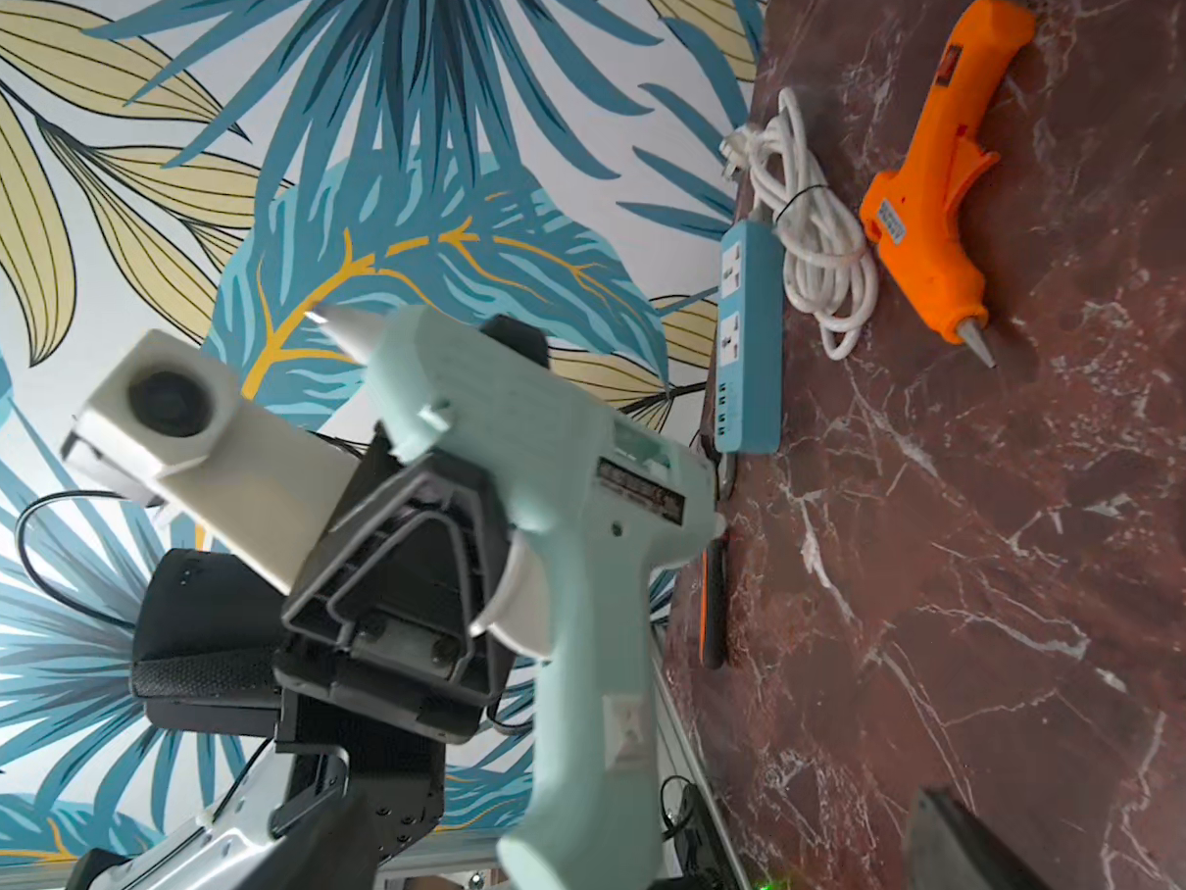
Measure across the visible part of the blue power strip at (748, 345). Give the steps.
Real size ~ 15.6 cm
Edges: (746, 452), (751, 222)
Apparent size = sqrt((751 - 746)**2 + (452 - 222)**2) = 230 px
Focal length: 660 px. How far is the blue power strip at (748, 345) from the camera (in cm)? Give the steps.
Depth = focal length * real size / apparent size = 660 * 15.6 / 230 = 44.8 cm
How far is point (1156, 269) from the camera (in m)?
0.226
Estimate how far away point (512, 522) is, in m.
0.163
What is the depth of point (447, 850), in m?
0.789
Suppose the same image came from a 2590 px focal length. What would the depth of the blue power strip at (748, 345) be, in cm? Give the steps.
Depth = focal length * real size / apparent size = 2590 * 15.6 / 230 = 175.7 cm
